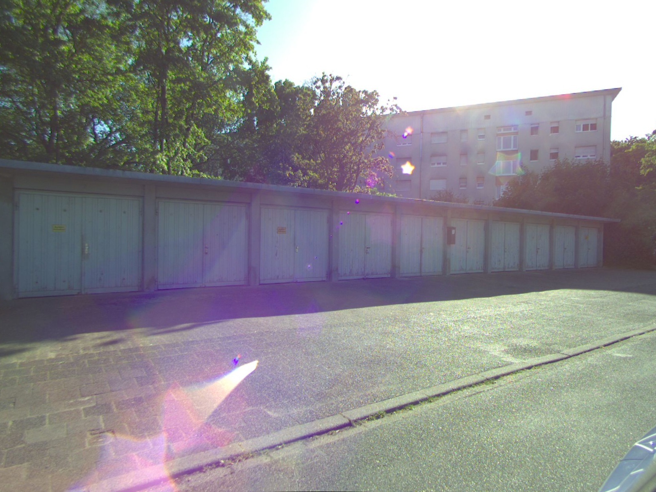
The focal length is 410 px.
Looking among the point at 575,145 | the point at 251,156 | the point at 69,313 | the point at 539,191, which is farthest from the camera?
the point at 575,145

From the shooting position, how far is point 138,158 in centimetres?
1519

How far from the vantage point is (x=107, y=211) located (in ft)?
31.4

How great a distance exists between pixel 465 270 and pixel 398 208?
4718mm

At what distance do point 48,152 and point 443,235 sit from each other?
16.1 m

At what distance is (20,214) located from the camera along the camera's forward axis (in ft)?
28.3

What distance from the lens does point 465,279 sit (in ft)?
48.6

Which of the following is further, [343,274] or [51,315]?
[343,274]

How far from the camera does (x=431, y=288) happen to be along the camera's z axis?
12.2 metres

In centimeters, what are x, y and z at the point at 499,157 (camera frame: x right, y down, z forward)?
(1903, -949, 4541)

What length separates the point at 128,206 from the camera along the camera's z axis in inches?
388

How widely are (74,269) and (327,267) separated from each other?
278 inches

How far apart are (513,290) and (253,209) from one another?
8.04m

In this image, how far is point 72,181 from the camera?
9.05m

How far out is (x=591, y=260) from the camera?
2395 centimetres

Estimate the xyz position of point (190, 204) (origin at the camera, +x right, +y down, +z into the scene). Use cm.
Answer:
(-363, -106, 1069)

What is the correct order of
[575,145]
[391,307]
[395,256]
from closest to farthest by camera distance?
[391,307], [395,256], [575,145]

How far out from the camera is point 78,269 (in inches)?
365

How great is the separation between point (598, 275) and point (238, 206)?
15930 mm

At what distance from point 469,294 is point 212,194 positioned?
24.4ft

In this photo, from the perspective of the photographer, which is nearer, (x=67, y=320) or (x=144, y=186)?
(x=67, y=320)

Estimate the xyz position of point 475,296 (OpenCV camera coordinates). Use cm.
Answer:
(392, 128, 1092)

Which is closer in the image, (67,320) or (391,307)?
(67,320)
